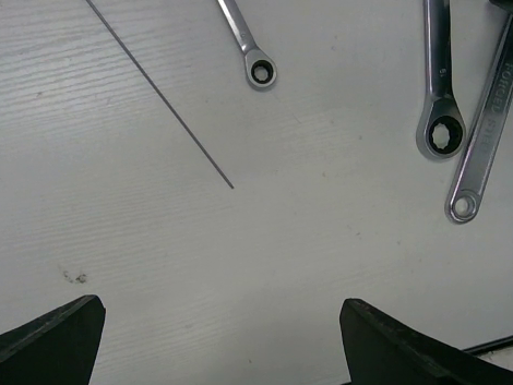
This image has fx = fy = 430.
To push the spanner at pixel (261, 73) away from the ratchet wrench at pixel (473, 173), should I put my hand on the right or left side of the spanner at pixel (261, 73), as seen from the camera?
Options: right | left
right
If a vertical line is drawn on the image halfway between the spanner at pixel (261, 73) and the ratchet wrench at pixel (473, 173), is the ratchet wrench at pixel (473, 173) to its left or right?
Options: left | right
right
